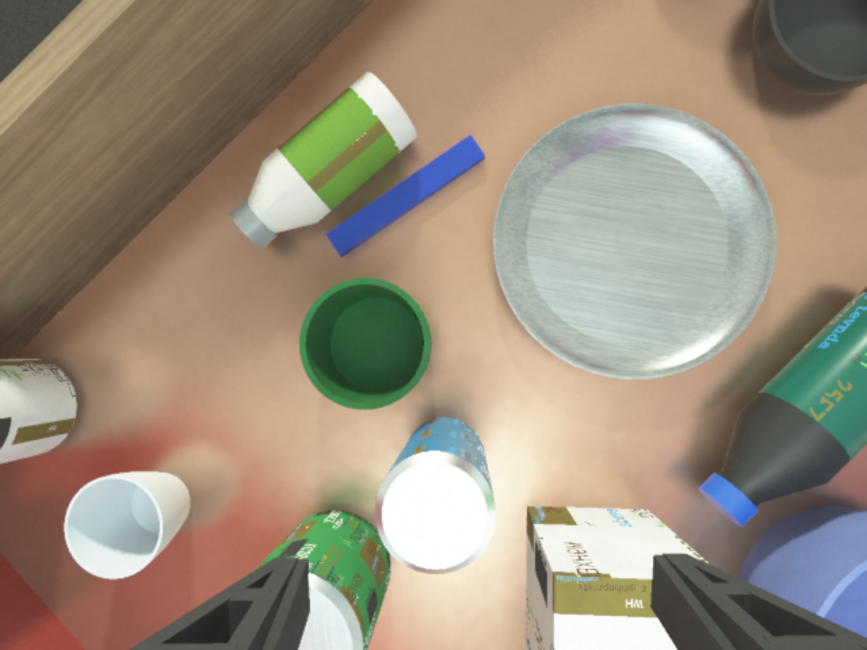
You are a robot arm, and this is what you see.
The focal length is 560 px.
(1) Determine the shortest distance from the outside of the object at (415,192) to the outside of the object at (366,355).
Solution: around 27 mm
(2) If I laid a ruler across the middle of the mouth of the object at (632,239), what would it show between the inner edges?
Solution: around 174 mm
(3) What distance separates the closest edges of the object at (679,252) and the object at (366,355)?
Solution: around 52 mm
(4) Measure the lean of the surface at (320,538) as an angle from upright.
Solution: around 0 degrees
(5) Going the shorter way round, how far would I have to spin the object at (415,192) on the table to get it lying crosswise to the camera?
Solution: around 34 degrees
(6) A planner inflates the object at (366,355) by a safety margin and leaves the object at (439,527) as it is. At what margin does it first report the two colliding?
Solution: around 22 mm
